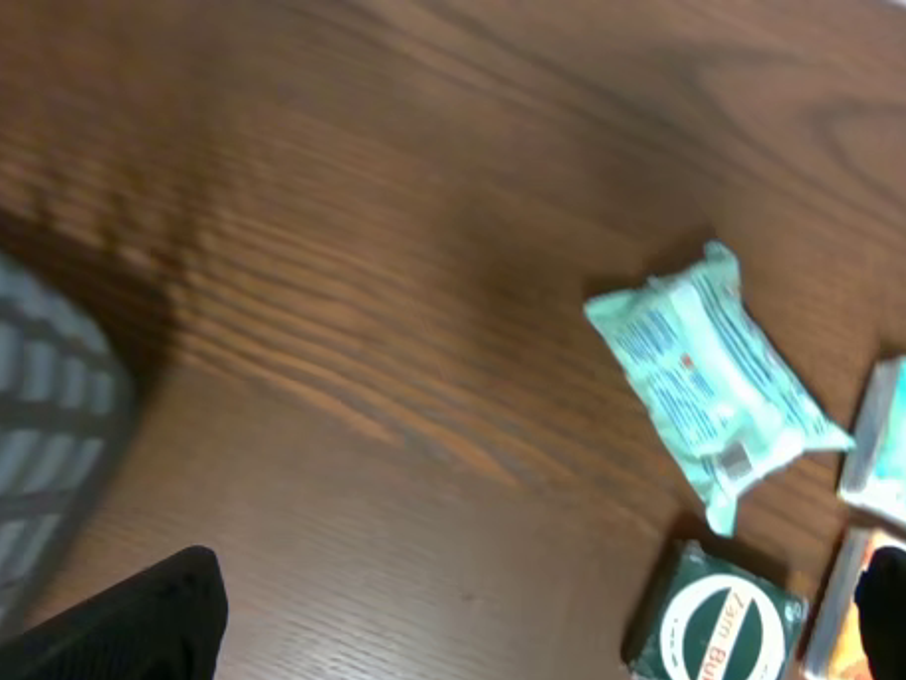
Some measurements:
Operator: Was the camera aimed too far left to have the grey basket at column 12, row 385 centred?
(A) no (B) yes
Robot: (A)
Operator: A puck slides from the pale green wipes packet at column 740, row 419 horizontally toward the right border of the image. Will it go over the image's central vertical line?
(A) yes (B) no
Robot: (B)
